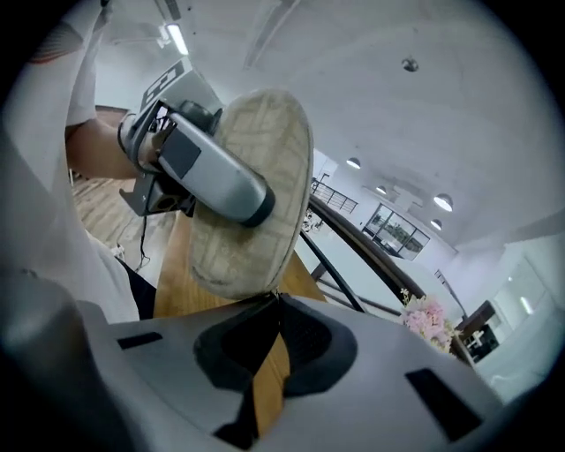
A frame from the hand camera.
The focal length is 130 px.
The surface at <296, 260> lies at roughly 659 millimeters from the camera.
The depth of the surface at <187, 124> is 66 millimeters.
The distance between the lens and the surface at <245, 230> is 90 millimeters.
